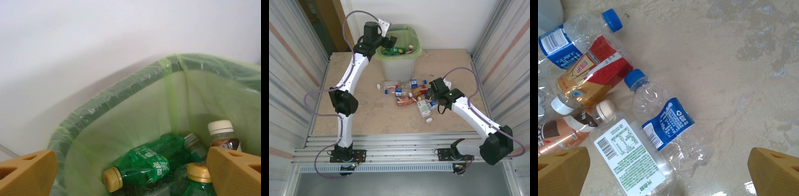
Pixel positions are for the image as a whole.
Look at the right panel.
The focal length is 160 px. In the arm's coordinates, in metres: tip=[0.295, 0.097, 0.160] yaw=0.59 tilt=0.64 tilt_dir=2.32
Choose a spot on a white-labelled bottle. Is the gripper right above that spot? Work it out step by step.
White-labelled bottle: pixel (629, 157)
Going straight down, the gripper lands at: (679, 138)
Gap right in the image ≈ -0.062 m
Gap up in the image ≈ -0.023 m
Image right, in the arm's axes = (cos(yaw), sin(yaw)) = (cos(0.59), sin(0.59)) = (0.831, 0.556)
Image up, in the arm's axes = (-sin(yaw), cos(yaw)) = (-0.556, 0.831)
Move = gap right × image right + gap up × image up = -0.062 × (0.831, 0.556) + (-0.023) × (-0.556, 0.831) = (-0.039, -0.054) m
New position = tip + move = (0.295, 0.097) + (-0.039, -0.054) = (0.256, 0.043) m
Length of the move = √((-0.039)² + (-0.054)²) = 0.067 m
Lined up (within 0.02 m)? 0.067 ≥ 0.02, so no
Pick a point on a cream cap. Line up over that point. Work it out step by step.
Cream cap: pixel (606, 109)
Going straight down, the gripper lands at: (679, 138)
Gap right in the image ≈ -0.103 m
Gap up in the image ≈ 0.037 m
Image right, in the arm's axes = (cos(yaw), sin(yaw)) = (cos(0.59), sin(0.59)) = (0.831, 0.556)
Image up, in the arm's axes = (-sin(yaw), cos(yaw)) = (-0.556, 0.831)
Move = gap right × image right + gap up × image up = -0.103 × (0.831, 0.556) + 0.037 × (-0.556, 0.831) = (-0.106, -0.027) m
New position = tip + move = (0.295, 0.097) + (-0.106, -0.027) = (0.189, 0.070) m
Length of the move = √((-0.106)² + (-0.027)²) = 0.109 m
Lined up to begin with (within 0.02 m)? 0.109 ≥ 0.02, so no
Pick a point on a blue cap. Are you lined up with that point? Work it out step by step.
Blue cap: pixel (612, 20)
Going straight down, the gripper lands at: (679, 138)
Gap right in the image ≈ -0.095 m
Gap up in the image ≈ 0.167 m
Image right, in the arm's axes = (cos(yaw), sin(yaw)) = (cos(0.59), sin(0.59)) = (0.831, 0.556)
Image up, in the arm's axes = (-sin(yaw), cos(yaw)) = (-0.556, 0.831)
Move = gap right × image right + gap up × image up = -0.095 × (0.831, 0.556) + 0.167 × (-0.556, 0.831) = (-0.172, 0.086) m
New position = tip + move = (0.295, 0.097) + (-0.172, 0.086) = (0.123, 0.183) m
Length of the move = √((-0.172)² + 0.086²) = 0.192 m
Lined up (within 0.02 m)? 0.192 ≥ 0.02, so no
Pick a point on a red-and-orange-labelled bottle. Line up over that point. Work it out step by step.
Red-and-orange-labelled bottle: pixel (591, 77)
Going straight down, the gripper lands at: (679, 138)
Gap right in the image ≈ -0.112 m
Gap up in the image ≈ 0.077 m
Image right, in the arm's axes = (cos(yaw), sin(yaw)) = (cos(0.59), sin(0.59)) = (0.831, 0.556)
Image up, in the arm's axes = (-sin(yaw), cos(yaw)) = (-0.556, 0.831)
Move = gap right × image right + gap up × image up = -0.112 × (0.831, 0.556) + 0.077 × (-0.556, 0.831) = (-0.136, 0.002) m
New position = tip + move = (0.295, 0.097) + (-0.136, 0.002) = (0.159, 0.099) m
Length of the move = √((-0.136)² + 0.002²) = 0.136 m
Lined up to begin with (within 0.02 m)? 0.136 ≥ 0.02, so no
